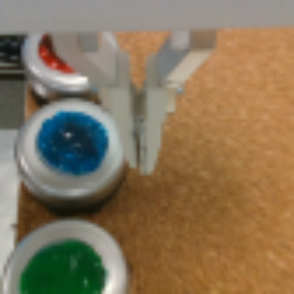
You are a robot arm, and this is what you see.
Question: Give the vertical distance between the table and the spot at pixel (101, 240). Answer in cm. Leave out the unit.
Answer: 3.4

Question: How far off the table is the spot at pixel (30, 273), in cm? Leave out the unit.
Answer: 4.0

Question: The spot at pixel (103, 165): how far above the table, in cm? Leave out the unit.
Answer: 3.6

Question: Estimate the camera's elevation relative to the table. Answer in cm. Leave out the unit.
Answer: 24.8

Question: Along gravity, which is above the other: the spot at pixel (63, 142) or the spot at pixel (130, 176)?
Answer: spot at pixel (63, 142)

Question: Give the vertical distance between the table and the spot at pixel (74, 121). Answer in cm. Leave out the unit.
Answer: 4.7

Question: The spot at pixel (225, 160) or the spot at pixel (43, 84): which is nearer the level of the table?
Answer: spot at pixel (225, 160)

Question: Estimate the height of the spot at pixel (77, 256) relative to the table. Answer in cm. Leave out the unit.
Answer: 4.4

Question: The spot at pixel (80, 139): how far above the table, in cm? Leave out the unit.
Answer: 4.7

